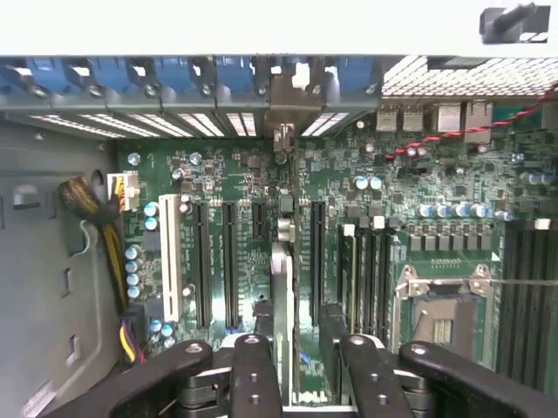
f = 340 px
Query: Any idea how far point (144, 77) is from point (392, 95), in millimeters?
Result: I'd say 136 millimetres.
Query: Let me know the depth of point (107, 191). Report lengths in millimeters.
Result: 227 millimetres.
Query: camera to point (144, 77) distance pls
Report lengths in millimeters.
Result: Around 121 millimetres.
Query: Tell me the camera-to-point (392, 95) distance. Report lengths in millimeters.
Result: Approximately 194 millimetres.
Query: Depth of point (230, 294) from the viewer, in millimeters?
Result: That's 244 millimetres.
